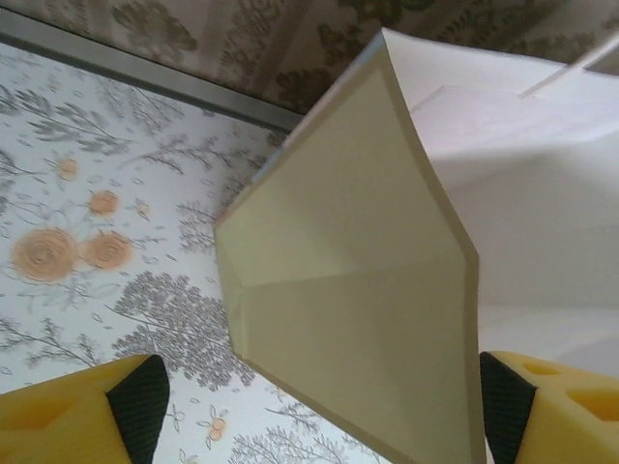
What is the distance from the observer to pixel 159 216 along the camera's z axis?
1.031 feet

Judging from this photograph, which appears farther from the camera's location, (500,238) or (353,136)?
(500,238)

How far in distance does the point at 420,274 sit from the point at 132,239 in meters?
0.273

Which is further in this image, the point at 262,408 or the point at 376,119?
the point at 262,408

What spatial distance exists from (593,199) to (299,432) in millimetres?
288

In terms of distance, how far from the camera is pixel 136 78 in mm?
331

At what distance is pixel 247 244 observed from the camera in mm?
223

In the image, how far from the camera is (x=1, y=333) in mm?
261

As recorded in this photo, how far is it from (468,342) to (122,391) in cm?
7.2

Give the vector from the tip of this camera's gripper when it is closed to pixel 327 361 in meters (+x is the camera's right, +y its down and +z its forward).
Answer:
(0.004, 0.014, 0.049)

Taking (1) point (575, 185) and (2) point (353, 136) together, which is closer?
(2) point (353, 136)

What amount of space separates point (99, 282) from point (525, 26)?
36.3cm

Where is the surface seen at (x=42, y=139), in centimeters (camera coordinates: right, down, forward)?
(-21.1, -7.2, 29.0)

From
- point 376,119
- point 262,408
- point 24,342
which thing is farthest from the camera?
point 262,408

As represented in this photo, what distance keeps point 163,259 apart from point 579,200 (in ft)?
1.005

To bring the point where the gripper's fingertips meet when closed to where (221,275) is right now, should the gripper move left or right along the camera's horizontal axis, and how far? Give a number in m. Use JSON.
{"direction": "left", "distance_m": 0.076}

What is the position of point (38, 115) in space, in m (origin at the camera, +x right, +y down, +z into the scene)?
(-0.215, -0.092, 0.292)

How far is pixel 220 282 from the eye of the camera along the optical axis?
32.1cm

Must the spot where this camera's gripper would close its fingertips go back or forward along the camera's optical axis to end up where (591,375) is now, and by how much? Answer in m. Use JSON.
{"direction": "back", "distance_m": 0.019}

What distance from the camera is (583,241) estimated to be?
245 millimetres

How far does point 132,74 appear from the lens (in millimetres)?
331

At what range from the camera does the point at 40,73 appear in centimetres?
29.7

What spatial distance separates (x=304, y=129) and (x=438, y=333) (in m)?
0.083

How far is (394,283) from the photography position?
0.330 feet

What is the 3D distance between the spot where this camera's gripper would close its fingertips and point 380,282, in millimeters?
29

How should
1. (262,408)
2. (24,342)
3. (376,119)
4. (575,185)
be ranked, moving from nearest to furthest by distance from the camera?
(376,119) < (575,185) < (24,342) < (262,408)

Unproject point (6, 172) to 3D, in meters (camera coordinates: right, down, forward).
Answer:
(-0.229, -0.045, 0.278)
